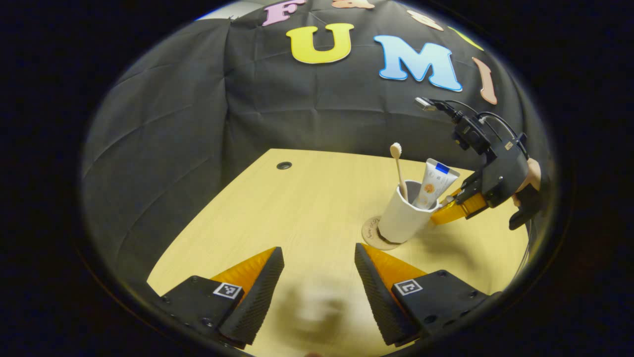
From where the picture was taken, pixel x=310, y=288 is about 218 millimetres away.
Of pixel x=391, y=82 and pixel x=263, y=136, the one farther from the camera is pixel x=263, y=136.
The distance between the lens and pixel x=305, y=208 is 396 millimetres.
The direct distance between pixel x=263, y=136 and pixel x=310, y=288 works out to 798 millimetres.
